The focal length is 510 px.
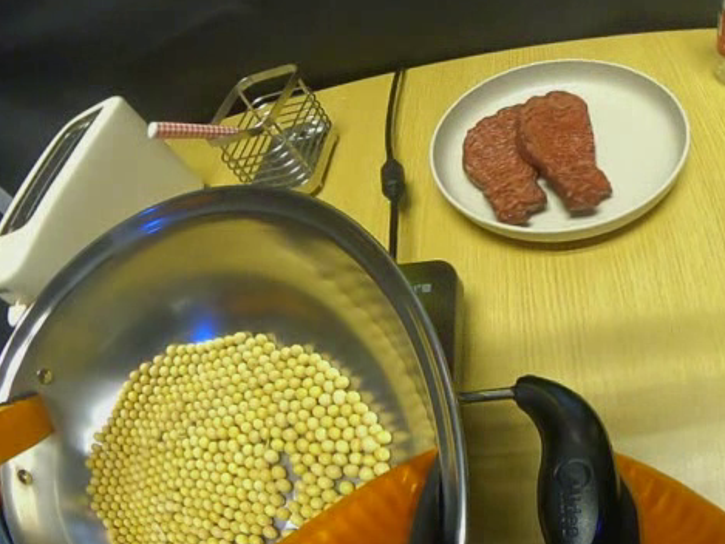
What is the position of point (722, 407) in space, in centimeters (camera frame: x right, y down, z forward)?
(20.0, 9.4, 22.0)

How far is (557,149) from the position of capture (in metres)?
0.349

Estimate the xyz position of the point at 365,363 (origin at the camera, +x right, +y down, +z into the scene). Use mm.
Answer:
(0, 43, 205)

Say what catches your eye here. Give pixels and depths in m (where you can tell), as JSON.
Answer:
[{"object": "black cord", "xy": [393, 136]}, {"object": "pink-tipped stick", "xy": [186, 130], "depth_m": 0.400}, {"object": "plate", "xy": [640, 153], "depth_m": 0.333}]

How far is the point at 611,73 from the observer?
37.0 centimetres

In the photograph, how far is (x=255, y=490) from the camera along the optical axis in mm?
203

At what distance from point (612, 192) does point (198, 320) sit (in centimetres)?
29.9

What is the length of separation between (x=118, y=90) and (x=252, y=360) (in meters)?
0.549

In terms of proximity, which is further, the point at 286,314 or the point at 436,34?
the point at 436,34

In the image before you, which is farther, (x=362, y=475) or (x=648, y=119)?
(x=648, y=119)

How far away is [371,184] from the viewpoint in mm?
450

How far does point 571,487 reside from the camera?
0.099 m

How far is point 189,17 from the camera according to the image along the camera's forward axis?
0.478 meters

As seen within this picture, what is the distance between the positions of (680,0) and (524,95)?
229 mm

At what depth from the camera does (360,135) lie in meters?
0.500

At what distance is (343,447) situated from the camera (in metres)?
0.199

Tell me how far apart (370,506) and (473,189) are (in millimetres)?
321

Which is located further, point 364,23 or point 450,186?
point 364,23
